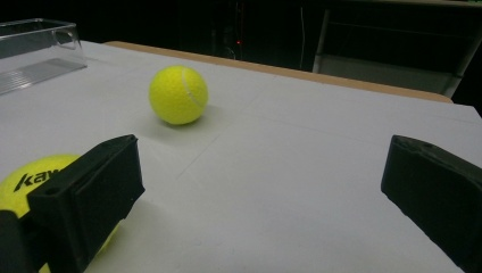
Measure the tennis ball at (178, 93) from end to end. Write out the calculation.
True size ≈ 6.3 cm
Edge pixels: (178, 65), (178, 124)
Size in pixels = 124 - 65 = 59 px
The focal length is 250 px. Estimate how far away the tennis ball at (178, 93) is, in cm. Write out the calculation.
Distance from the camera = focal length · true size / size in pixels = 250 · 6.3 / 59 = 26.7 cm
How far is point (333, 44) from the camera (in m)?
1.457
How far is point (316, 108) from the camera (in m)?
0.327
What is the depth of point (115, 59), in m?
0.480
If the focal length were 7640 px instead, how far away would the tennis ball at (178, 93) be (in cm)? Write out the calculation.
Distance from the camera = focal length · true size / size in pixels = 7640 · 6.3 / 59 = 815.8 cm
